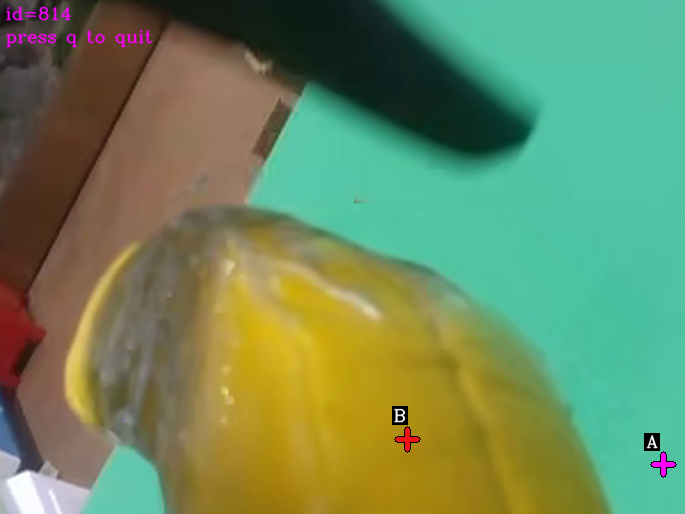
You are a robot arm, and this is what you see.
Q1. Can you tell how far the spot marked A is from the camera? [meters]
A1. ~0.386 metres.

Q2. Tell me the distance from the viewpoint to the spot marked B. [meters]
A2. ~0.093 metres.

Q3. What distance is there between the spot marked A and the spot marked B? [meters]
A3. ~0.308 metres.

